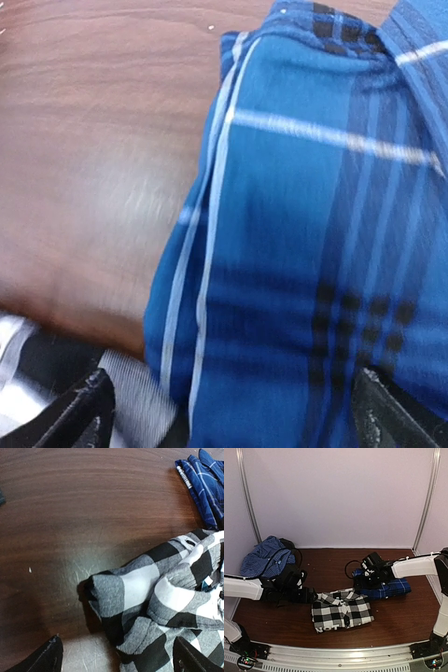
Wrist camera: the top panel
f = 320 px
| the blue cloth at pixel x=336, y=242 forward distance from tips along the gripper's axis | 1.1 cm |
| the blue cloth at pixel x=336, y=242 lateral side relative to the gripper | Right |
